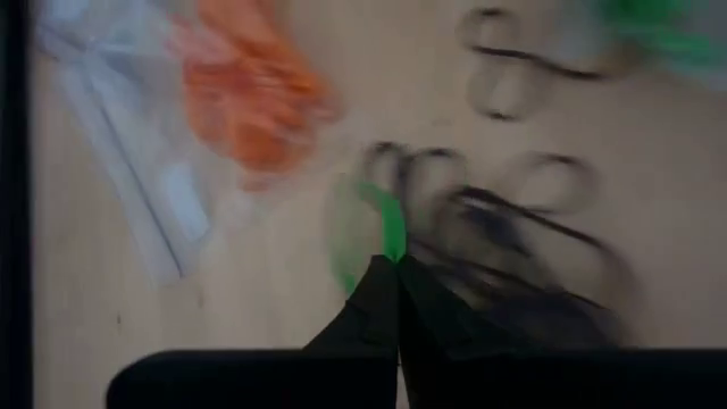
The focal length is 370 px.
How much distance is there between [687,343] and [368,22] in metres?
0.20

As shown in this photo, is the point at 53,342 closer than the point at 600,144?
No

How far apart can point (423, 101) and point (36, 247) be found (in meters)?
0.31

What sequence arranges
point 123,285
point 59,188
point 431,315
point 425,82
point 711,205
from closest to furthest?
point 431,315
point 711,205
point 425,82
point 123,285
point 59,188

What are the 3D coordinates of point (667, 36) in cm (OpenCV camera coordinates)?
(12.6, -7.1, 15.2)

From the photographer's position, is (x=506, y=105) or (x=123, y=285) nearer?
(x=506, y=105)

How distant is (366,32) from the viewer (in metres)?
0.20

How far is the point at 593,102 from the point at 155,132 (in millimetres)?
242

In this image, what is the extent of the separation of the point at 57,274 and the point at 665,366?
0.35 meters

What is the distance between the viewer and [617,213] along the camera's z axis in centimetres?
15.0

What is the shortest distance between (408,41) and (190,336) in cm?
20.9

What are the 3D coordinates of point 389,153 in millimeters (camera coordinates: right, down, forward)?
(12, -27, 188)

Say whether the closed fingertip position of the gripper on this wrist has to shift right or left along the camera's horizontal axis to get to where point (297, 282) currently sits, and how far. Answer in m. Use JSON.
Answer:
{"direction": "left", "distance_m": 0.047}

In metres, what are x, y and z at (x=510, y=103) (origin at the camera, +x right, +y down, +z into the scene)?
(0.067, -0.048, 0.170)

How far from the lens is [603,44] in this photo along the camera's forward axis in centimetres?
16.0

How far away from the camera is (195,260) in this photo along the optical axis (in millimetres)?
222

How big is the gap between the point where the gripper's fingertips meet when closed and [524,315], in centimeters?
7.2

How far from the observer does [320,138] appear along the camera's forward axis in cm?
20.3

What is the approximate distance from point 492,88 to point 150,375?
17.6 cm

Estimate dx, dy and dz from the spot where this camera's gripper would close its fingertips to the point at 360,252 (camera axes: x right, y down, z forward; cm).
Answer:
(-1.3, 0.4, 7.7)

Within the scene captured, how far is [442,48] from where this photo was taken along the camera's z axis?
185 millimetres

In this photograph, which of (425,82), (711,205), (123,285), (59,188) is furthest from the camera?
(59,188)

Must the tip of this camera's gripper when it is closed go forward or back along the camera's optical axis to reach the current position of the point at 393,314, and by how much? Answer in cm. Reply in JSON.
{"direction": "back", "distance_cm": 3.9}

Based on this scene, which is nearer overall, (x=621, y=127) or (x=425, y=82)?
(x=621, y=127)

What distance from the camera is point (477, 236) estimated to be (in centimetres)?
16.4

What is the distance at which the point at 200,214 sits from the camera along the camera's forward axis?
0.22 meters

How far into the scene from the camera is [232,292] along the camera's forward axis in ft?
0.69
